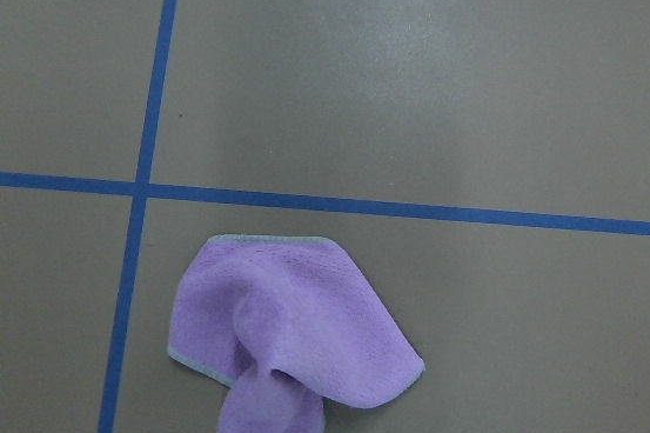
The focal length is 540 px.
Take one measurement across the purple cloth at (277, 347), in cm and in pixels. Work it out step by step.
True size ≈ 14.0 cm
Edge pixels: (206, 244), (323, 414)
Apparent size = √((323 - 206)² + (414 - 244)²) = 206 px
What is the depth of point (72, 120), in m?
0.394
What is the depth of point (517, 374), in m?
0.381
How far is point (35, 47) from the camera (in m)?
0.401
